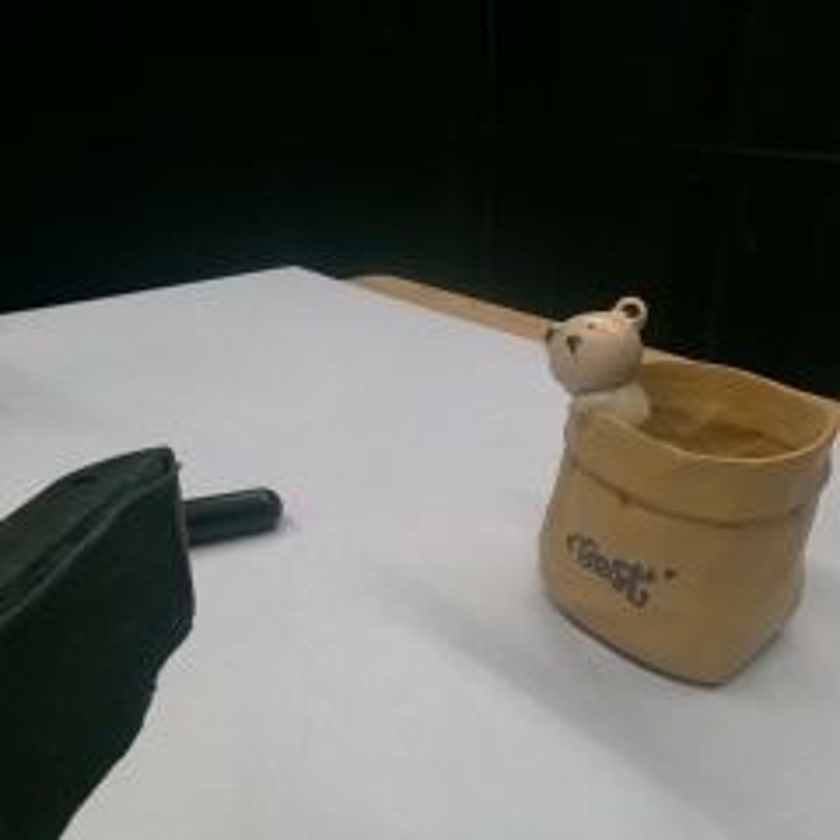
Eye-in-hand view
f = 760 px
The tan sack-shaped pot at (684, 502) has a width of 7.5 centimeters.
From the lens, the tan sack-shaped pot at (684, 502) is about 20.4 centimeters away.
